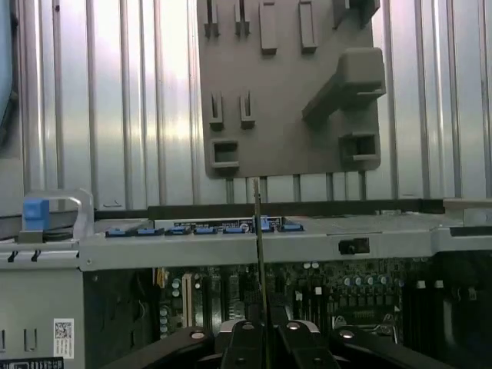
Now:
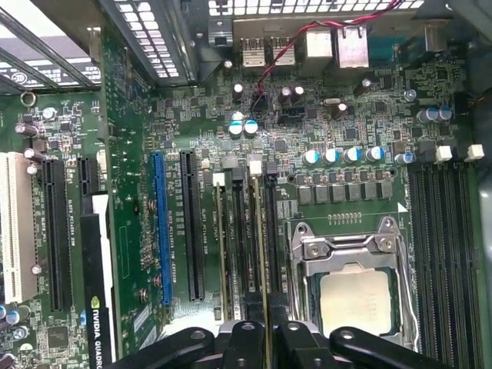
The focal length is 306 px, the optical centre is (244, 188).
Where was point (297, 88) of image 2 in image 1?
hidden
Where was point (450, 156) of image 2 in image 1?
[424, 286]
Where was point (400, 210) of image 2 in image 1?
[395, 310]
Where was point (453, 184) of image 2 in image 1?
[427, 297]
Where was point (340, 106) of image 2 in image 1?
hidden
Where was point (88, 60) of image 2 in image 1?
hidden
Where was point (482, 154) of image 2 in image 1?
[442, 286]
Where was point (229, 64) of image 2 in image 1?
hidden
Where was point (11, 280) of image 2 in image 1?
hidden
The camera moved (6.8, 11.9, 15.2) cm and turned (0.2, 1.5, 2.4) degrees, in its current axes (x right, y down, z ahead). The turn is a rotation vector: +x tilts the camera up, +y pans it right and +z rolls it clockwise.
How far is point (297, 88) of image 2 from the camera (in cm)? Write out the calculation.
Same point in image 1: hidden, so can't triangulate
Depth ≈ 18.2 cm
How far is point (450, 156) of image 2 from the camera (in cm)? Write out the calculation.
Same point in image 1: (424, 286)
Lens distortion: small
With the camera's turn undone = (424, 286) rotated by (-0.2, -1.5, -2.4) degrees = (417, 278)
Shift in y = 278 − 156 = 122 px
Pixels from centre = 278 − 188 = 90 px
Depth = (focal length × move down − pixels from centre × move ahead) ÷ shift = (306 × 11.9 − 90 × 15.2) ÷ 122 = (3641.4 − 1368) ÷ 122 = 2273.4 ÷ 122 = 18.6 cm
